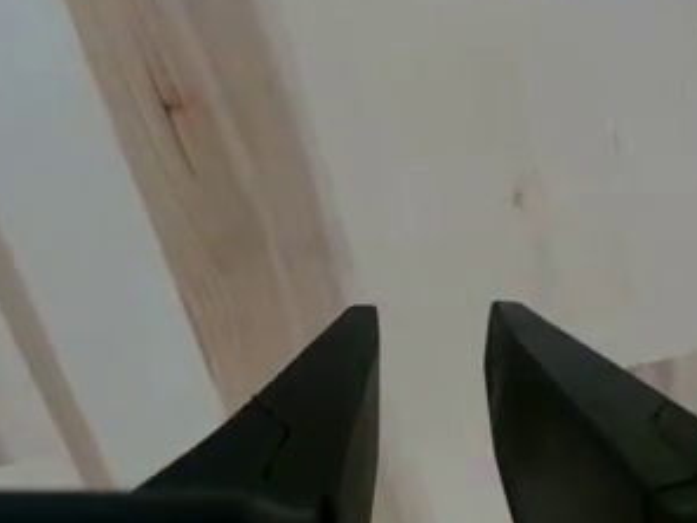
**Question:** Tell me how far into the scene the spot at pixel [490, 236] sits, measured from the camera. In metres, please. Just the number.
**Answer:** 0.182

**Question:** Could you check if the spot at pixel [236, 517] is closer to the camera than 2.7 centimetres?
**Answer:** nope

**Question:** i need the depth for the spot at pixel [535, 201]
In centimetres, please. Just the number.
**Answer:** 17.8

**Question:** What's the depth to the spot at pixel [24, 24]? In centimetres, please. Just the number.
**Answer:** 16.3

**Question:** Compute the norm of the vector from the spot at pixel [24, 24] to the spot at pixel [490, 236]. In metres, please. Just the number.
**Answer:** 0.114

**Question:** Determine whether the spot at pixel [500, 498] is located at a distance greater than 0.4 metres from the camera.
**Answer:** nope

